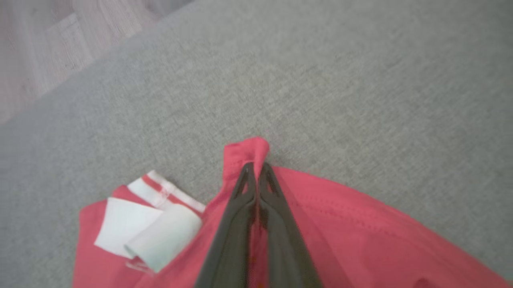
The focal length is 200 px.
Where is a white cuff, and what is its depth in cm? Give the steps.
Pixel: (148, 230)
Edge pixels: (152, 222), (179, 252)
Size in the image = √((179 - 152)² + (252 - 222)²) = 40 px
Real size ≈ 2.1 cm
Distance from the camera = focal length · real size / size in the image = 200 · 2.1 / 40 = 10.5 cm
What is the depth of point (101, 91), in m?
0.148
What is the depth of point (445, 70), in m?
0.115
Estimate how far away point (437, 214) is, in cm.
9.8
